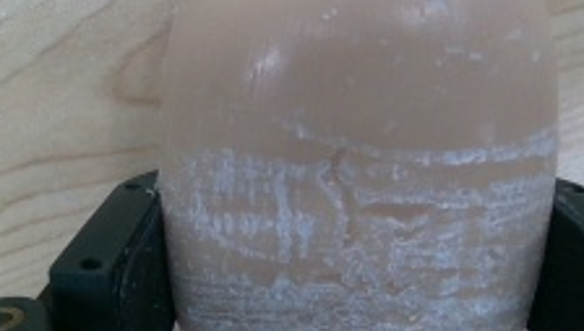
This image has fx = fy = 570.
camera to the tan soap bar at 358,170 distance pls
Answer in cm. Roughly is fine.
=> Maybe 7cm.
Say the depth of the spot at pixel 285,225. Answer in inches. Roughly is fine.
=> 3in.
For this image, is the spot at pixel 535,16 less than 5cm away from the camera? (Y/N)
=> N.
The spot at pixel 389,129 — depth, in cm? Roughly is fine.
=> That's 7cm.
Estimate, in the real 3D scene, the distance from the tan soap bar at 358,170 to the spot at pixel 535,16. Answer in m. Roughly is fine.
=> roughly 0.03m
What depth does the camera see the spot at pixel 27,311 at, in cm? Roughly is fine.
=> Its depth is about 7cm.
